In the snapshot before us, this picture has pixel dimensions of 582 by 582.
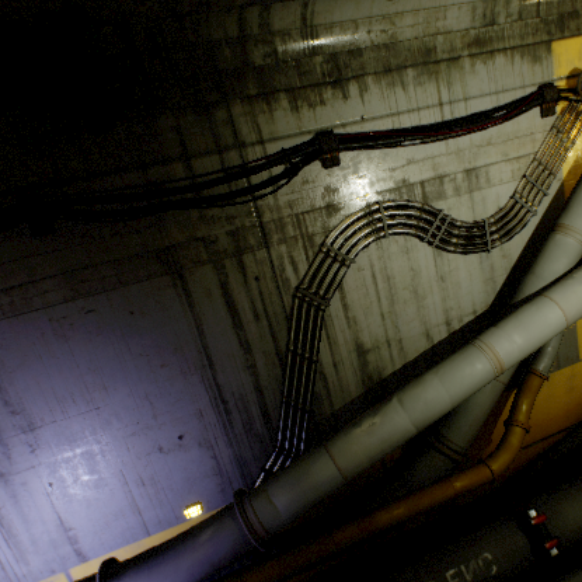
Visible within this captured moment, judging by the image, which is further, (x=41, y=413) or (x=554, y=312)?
(x=41, y=413)

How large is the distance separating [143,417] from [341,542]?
2.59 m

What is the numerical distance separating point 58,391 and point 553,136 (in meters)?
6.61

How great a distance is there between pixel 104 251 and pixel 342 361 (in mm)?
2943

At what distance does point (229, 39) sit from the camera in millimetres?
4625

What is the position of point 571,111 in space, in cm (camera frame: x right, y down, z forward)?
(368, -236, 549)

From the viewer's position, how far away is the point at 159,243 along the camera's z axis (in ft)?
16.3

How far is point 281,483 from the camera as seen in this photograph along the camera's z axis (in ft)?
14.9

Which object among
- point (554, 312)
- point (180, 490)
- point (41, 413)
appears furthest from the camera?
point (180, 490)

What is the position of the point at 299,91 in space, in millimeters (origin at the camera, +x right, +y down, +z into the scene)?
(118, -2156, 4921)

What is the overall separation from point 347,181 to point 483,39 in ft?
7.85

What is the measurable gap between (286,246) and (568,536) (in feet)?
16.7

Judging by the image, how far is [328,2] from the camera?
4.51 meters

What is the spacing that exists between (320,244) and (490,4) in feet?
11.3

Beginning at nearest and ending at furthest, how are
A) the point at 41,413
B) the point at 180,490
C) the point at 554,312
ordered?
the point at 554,312 < the point at 41,413 < the point at 180,490

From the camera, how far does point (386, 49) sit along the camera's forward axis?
500 centimetres

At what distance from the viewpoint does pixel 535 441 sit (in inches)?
255

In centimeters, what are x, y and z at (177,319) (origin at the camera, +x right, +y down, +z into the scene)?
(-122, 31, 514)

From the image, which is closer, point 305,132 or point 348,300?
point 305,132

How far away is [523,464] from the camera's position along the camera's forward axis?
651cm

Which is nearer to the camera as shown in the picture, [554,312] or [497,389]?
[554,312]

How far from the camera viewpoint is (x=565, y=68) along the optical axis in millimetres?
5431

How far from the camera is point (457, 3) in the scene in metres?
4.93
